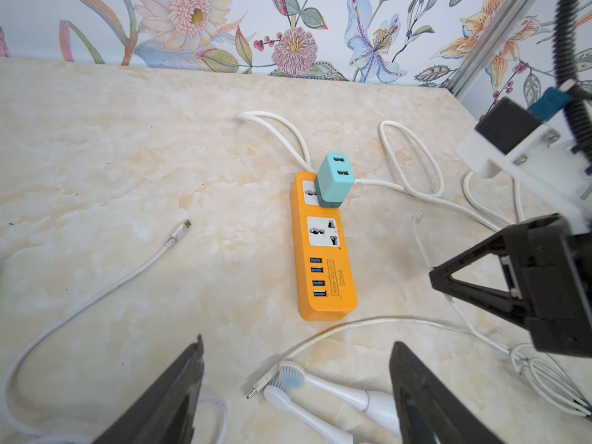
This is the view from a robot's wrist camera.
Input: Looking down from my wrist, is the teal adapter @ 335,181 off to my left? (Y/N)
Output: N.
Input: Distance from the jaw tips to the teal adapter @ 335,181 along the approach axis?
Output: 7.1in.
